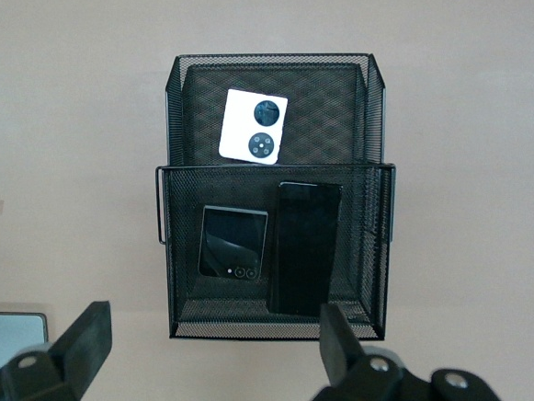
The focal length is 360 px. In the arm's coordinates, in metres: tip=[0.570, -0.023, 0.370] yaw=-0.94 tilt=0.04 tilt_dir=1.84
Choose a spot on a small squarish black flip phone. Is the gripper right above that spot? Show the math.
Small squarish black flip phone: pixel (234, 242)
Where the gripper would land: (238, 214)
Error right in the image ≈ -0.004 m
Error up in the image ≈ -0.033 m
Image right, in the arm's axes = (cos(yaw), sin(yaw)) = (cos(-0.94), sin(-0.94)) = (0.590, -0.808)
Image up, in the arm's axes = (-sin(yaw), cos(yaw)) = (0.808, 0.590)
Move = error right · image right + error up · image up = -0.004 · (0.590, -0.808) + (-0.033) · (0.808, 0.590) = (-0.029, -0.016) m
Goal = tip + move = (0.570, -0.023) + (-0.029, -0.016) = (0.541, -0.039) m
Distance to move = √((-0.029)² + (-0.016)²) = 0.033 m
Lined up (within 0.02 m)? 0.033 ≥ 0.02, so no
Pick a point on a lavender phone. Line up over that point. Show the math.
Lavender phone: pixel (255, 126)
Where the gripper would land: (238, 214)
Error right in the image ≈ 0.019 m
Error up in the image ≈ 0.099 m
Image right, in the arm's axes = (cos(yaw), sin(yaw)) = (cos(-0.94), sin(-0.94)) = (0.590, -0.808)
Image up, in the arm's axes = (-sin(yaw), cos(yaw)) = (0.808, 0.590)
Move = error right · image right + error up · image up = 0.019 · (0.590, -0.808) + 0.099 · (0.808, 0.590) = (0.091, 0.043) m
Goal = tip + move = (0.570, -0.023) + (0.091, 0.043) = (0.661, 0.020) m
Distance to move = √(0.091² + 0.043²) = 0.101 m
Lined up to begin with (within 0.02 m)? 0.101 ≥ 0.02, so no
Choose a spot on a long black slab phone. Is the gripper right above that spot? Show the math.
Long black slab phone: pixel (305, 248)
Where the gripper would land: (238, 214)
Error right in the image ≈ 0.076 m
Error up in the image ≈ -0.045 m
Image right, in the arm's axes = (cos(yaw), sin(yaw)) = (cos(-0.94), sin(-0.94)) = (0.590, -0.808)
Image up, in the arm's axes = (-sin(yaw), cos(yaw)) = (0.808, 0.590)
Move = error right · image right + error up · image up = 0.076 · (0.590, -0.808) + (-0.045) · (0.808, 0.590) = (0.008, -0.088) m
Goal = tip + move = (0.570, -0.023) + (0.008, -0.088) = (0.578, -0.111) m
Distance to move = √(0.008² + (-0.088)²) = 0.088 m
Lined up (within 0.02 m)? 0.088 ≥ 0.02, so no
